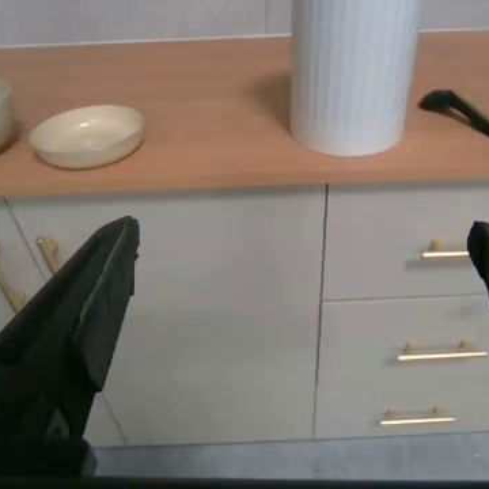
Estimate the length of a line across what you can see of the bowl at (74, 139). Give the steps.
Real span ≈ 12.8 cm
Edges: (34, 148), (143, 126)
Span in pixels = √((143 − 34)² + (148 − 126)²) = 111 px
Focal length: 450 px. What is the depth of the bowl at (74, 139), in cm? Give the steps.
Distance from the camera = focal length × real span ÷ span in pixels = 450 × 12.8 ÷ 111 = 51.9 cm
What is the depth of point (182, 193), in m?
0.526
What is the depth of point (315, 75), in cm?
47.7
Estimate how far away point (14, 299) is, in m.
0.629
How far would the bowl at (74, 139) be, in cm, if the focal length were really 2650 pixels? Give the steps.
Distance from the camera = focal length × real span ÷ span in pixels = 2650 × 12.8 ÷ 111 = 305.6 cm
